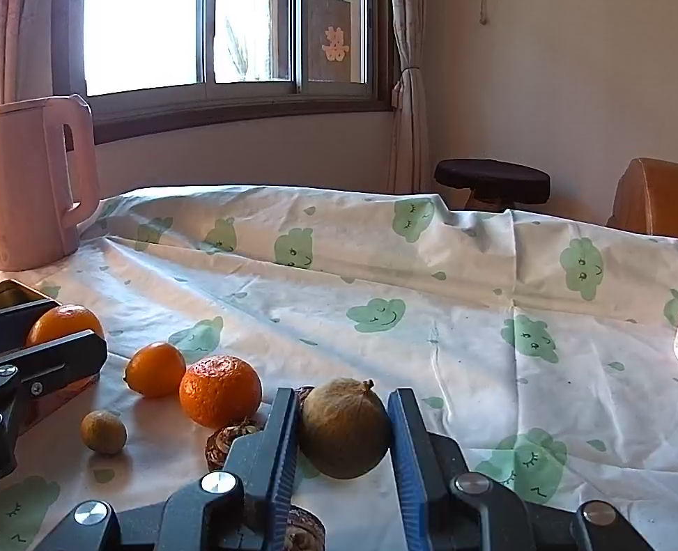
Checking the spot at pixel (330, 182) against the spot at pixel (157, 472), the farther from the camera turns out to be the spot at pixel (330, 182).
Checking the spot at pixel (340, 37) against the spot at pixel (427, 458), the farther from the camera turns out to be the spot at pixel (340, 37).
Checking the spot at pixel (130, 497) against the spot at pixel (132, 285), the farther from the camera turns out to be the spot at pixel (132, 285).
Relative to the camera, the spot at pixel (54, 476) sits at a depth of 176 mm.
The Euclidean distance from the spot at pixel (330, 182) to the spot at pixel (130, 497) measures 1967 mm.
